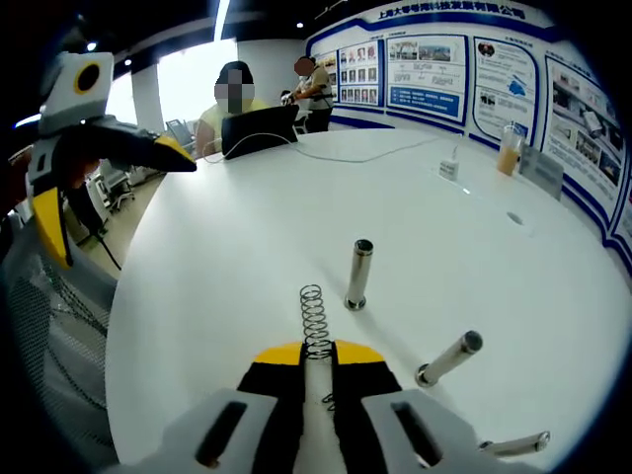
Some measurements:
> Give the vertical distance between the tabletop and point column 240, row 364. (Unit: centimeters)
About 0.0 cm
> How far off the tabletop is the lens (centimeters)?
About 13.5 cm
